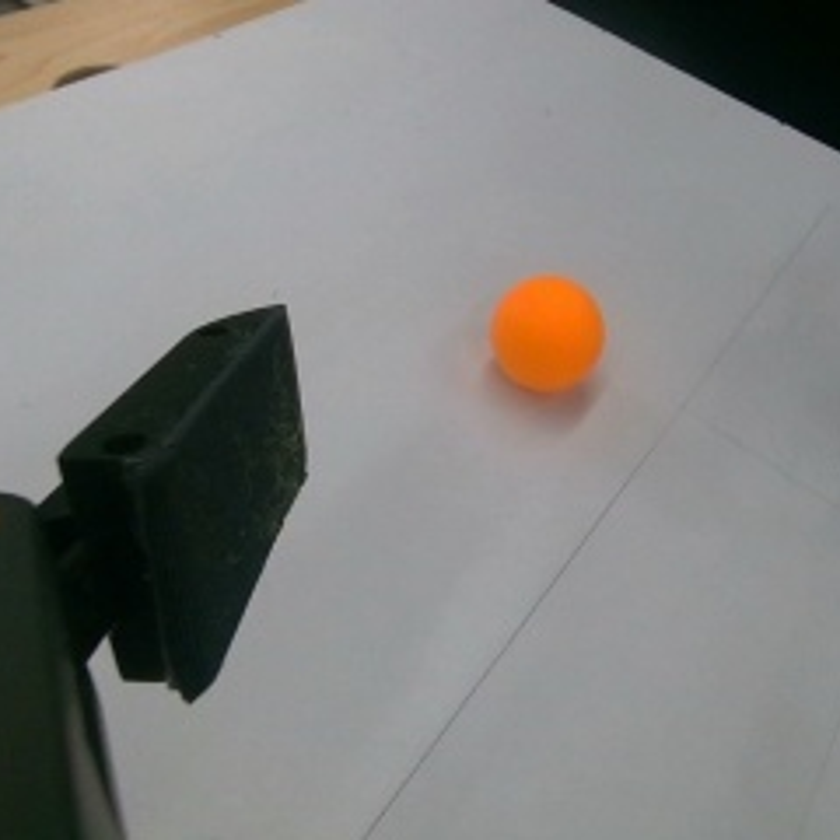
(1) Does the orange ball at (544, 323) fit in 5.3 centimeters of space side to side? (yes/no)
Solution: yes
(2) Estimate the distance from the camera to the orange ball at (544, 323). Use cm.
Solution: 25.2 centimeters
